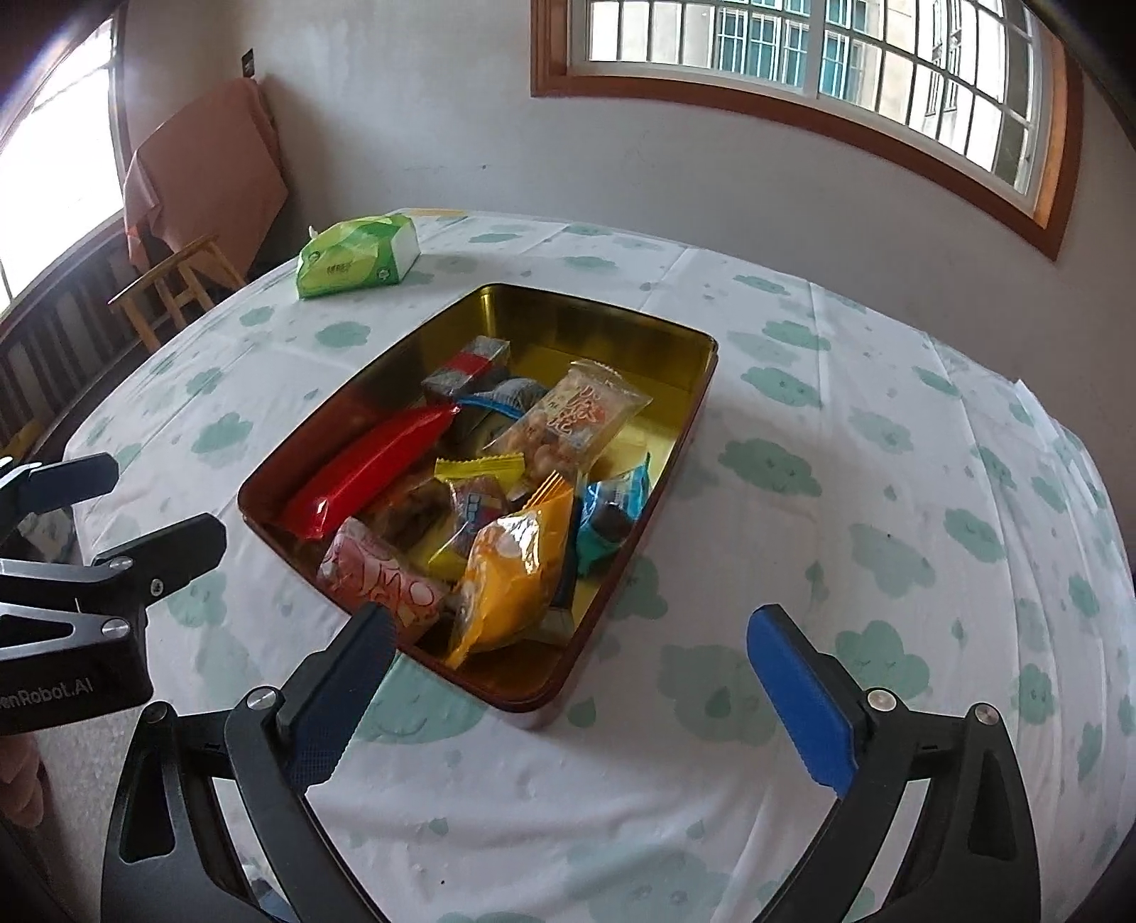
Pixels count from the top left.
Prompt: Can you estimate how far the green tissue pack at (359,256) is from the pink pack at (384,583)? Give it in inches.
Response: 15.7 in.

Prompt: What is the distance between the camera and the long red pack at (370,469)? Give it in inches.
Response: 7.6 in.

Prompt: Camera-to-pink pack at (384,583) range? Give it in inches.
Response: 5.9 in.

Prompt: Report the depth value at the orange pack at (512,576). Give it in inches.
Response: 5.3 in.

